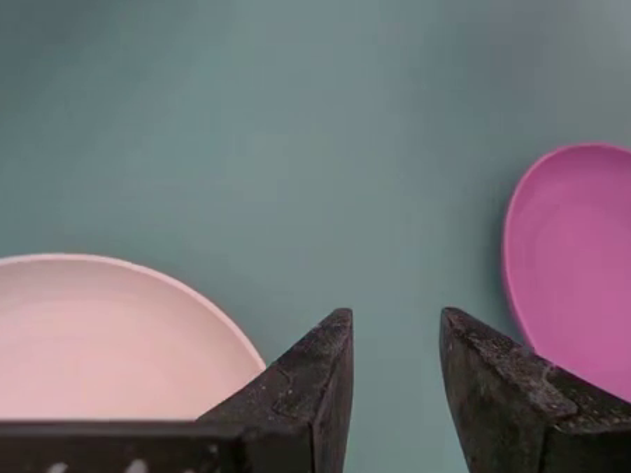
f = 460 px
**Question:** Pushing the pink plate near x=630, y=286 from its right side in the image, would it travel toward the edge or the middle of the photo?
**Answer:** the middle

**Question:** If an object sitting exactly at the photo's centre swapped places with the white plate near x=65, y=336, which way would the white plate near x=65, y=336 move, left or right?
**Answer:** right

